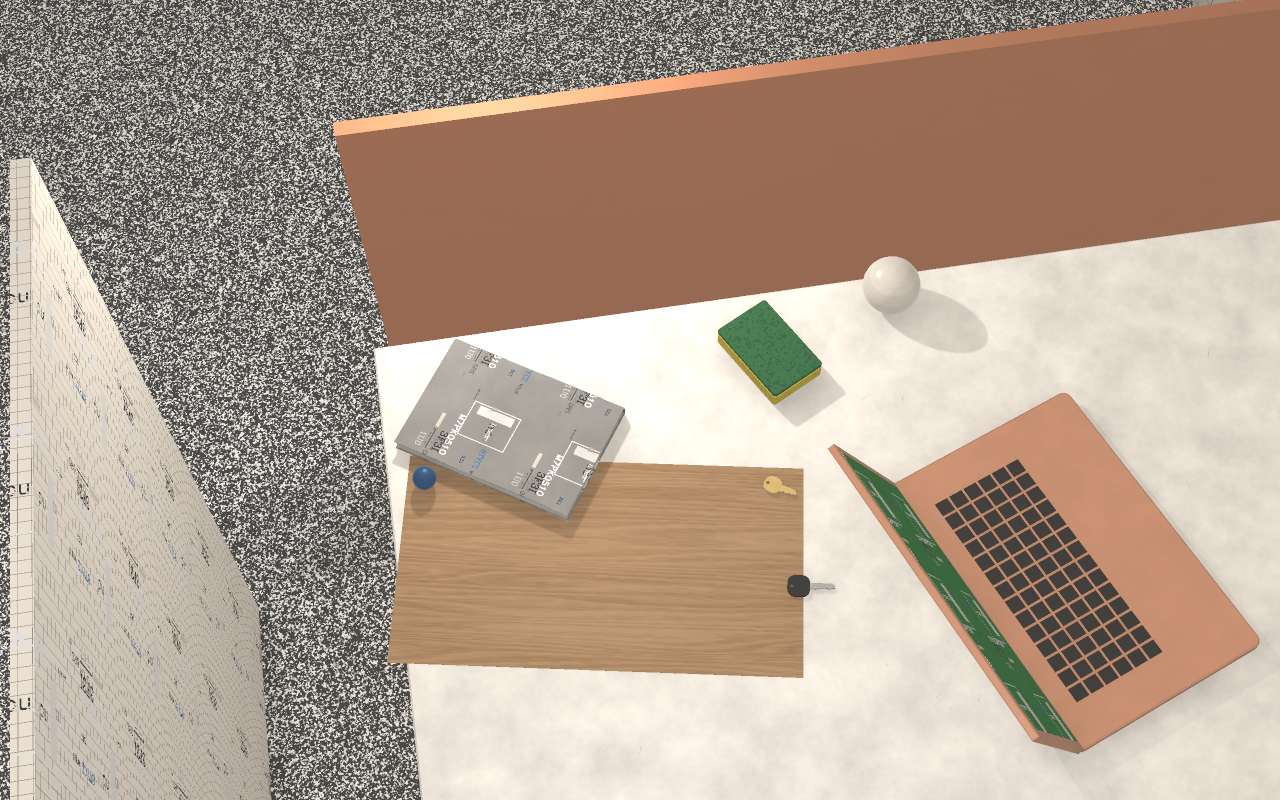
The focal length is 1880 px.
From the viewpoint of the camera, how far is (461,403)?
2.13m

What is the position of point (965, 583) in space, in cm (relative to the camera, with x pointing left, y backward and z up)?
(-35.1, -202.3, -19.8)

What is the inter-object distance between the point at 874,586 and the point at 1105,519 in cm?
26.7

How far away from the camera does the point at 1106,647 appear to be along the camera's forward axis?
78.29 inches

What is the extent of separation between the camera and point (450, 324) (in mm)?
2612

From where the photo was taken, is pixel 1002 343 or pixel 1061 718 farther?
pixel 1002 343

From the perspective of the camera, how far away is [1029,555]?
2.04 m

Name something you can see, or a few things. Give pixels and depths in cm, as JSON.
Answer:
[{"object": "book", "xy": [510, 428], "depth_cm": 211.7}, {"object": "key", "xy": [804, 586], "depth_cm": 203.6}]

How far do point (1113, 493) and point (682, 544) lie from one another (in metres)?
0.48

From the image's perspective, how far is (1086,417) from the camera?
2120mm

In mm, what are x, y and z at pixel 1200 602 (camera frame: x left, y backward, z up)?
(-601, -2013, -217)

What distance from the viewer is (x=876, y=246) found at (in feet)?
8.56

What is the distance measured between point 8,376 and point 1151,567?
1851 mm

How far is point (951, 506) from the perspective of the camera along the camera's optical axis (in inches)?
81.43

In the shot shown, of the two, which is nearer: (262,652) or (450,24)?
(262,652)

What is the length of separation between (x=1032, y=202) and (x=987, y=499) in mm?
648

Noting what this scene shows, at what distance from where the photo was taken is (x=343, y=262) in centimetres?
309.6

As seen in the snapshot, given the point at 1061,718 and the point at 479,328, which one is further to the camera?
the point at 479,328
